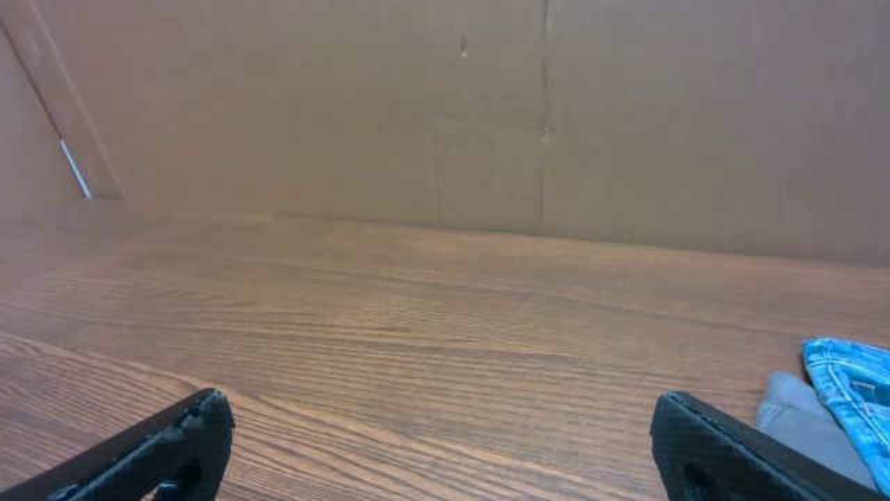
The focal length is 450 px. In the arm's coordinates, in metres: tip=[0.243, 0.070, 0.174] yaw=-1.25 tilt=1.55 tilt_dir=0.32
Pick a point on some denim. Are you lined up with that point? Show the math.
Denim: at (848, 366)
Spot straight below the gripper: below the picture
Error right in the picture ≈ 0.294 m
Error up in the picture ≈ 0.192 m
Picture right, in the arm's axes = (cos(yaw), sin(yaw)) = (cos(-1.25), sin(-1.25)) = (0.315, -0.949)
Picture up, in the arm's axes = (-sin(yaw), cos(yaw)) = (0.949, 0.315)
Move = error right × picture right + error up × picture up = 0.294 × (0.315, -0.949) + 0.192 × (0.949, 0.315) = (0.275, -0.219) m
Goal = tip + move = (0.243, 0.070) + (0.275, -0.219) = (0.518, -0.149) m
Length of the move = √(0.275² + (-0.219)²) = 0.352 m
Lined up (within 0.02 m)? 0.352 ≥ 0.02, so no
